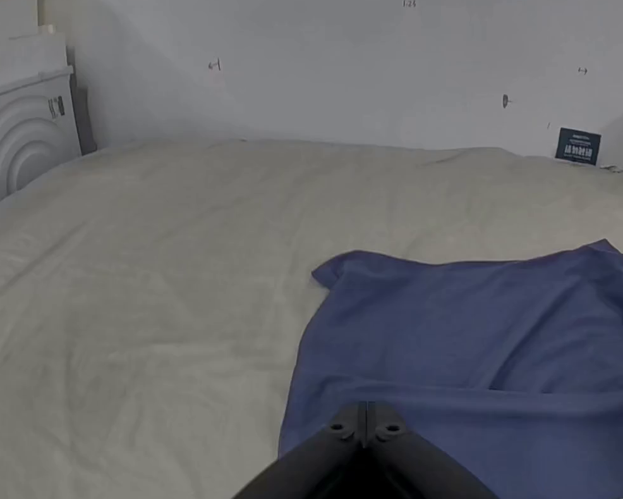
Compare the depth of the spot at x=367, y=0 and the spot at x=249, y=276; which is closer to the camera?
Answer:
the spot at x=249, y=276
